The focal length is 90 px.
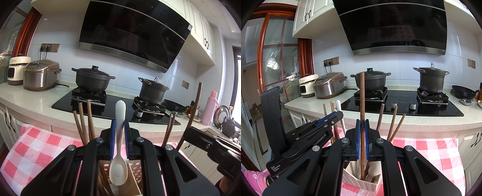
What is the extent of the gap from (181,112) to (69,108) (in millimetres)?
985

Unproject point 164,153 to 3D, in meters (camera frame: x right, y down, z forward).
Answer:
(0.036, 0.044, 0.061)

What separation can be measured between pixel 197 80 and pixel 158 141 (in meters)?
1.290

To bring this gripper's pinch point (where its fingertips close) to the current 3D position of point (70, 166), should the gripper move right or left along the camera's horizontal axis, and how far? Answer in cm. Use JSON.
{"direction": "left", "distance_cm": 3.5}

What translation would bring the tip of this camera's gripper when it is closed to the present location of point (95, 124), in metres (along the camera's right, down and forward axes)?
(-0.095, 0.062, 0.210)

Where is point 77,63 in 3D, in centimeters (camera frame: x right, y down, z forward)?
(-40.2, -34.1, 76.4)

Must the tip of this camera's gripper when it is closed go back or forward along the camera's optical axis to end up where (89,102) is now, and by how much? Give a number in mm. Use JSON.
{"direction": "forward", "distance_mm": 30}

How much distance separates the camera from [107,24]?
1.742 ft

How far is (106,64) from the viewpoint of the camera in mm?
827

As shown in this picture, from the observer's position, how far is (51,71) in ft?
1.646

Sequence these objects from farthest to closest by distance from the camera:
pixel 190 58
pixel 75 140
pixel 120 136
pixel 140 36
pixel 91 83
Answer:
pixel 190 58, pixel 140 36, pixel 91 83, pixel 75 140, pixel 120 136

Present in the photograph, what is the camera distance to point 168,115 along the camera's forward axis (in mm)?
677

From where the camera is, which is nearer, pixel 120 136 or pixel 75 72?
pixel 120 136

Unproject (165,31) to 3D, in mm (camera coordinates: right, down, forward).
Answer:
(381, -574, 560)

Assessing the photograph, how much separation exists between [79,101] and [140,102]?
1.361 feet

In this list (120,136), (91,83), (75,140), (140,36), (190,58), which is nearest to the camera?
(120,136)

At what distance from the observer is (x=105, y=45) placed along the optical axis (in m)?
0.667

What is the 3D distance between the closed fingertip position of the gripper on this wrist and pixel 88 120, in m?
0.050

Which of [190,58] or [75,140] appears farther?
[190,58]

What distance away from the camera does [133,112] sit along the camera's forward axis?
566mm

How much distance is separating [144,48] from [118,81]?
0.403 metres

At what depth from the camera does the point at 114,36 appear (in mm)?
613

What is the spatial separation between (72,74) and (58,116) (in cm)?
60.8

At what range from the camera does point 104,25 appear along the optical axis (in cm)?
53.5

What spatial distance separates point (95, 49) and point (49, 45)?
21.26 inches

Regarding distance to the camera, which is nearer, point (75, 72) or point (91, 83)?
point (91, 83)

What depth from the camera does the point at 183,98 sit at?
3.787 feet
